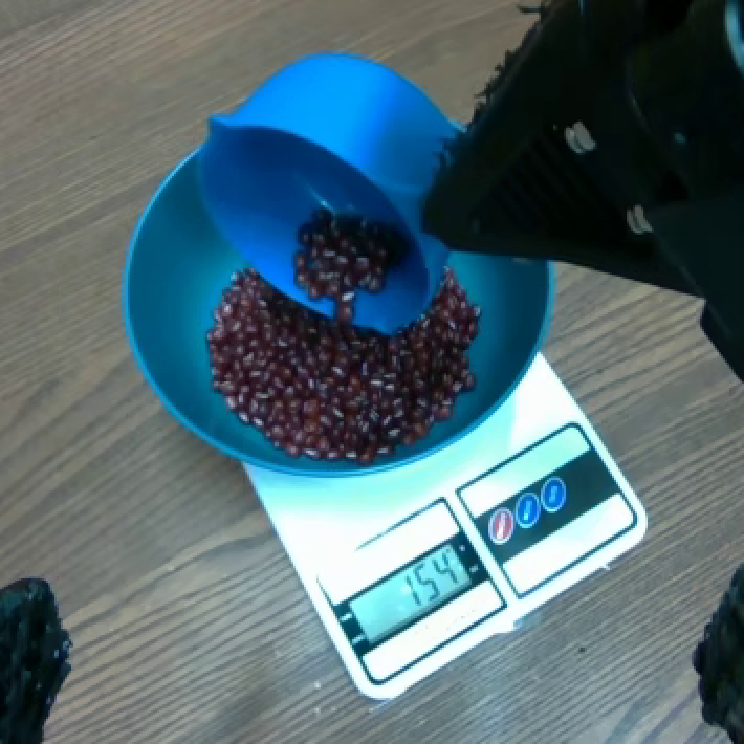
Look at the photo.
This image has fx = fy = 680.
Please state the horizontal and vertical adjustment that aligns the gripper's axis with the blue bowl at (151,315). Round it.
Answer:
It's 0.10 m left and 0.03 m down.
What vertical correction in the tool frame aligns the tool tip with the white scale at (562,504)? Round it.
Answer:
The gripper should go 0.12 m down.
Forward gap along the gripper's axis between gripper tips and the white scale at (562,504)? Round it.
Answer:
Approx. 0.19 m.
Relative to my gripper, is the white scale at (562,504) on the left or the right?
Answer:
Confirmed: right.
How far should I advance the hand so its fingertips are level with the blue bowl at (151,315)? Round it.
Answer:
About 0.19 m, forward only.
